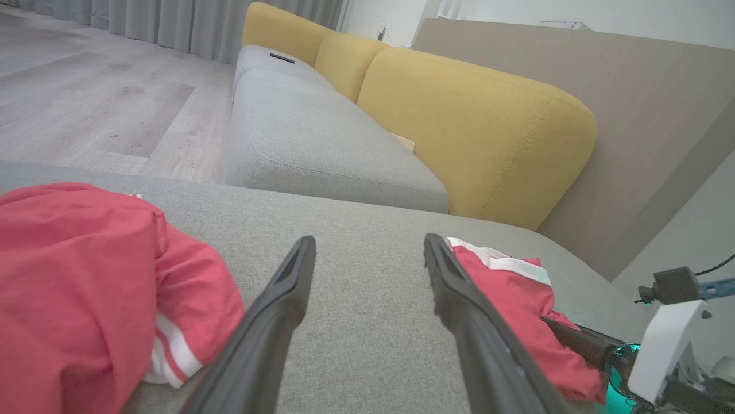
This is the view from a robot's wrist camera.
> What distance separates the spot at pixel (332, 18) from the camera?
I'd estimate 310.4 centimetres.
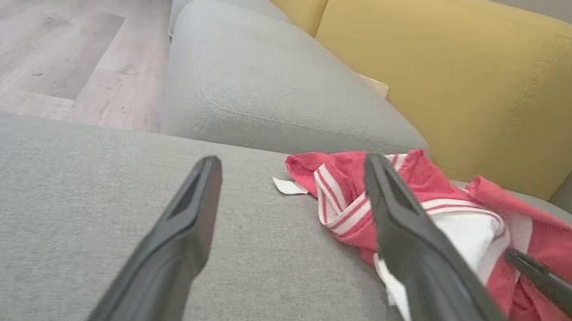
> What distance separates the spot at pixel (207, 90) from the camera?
I'd estimate 68.5 centimetres.
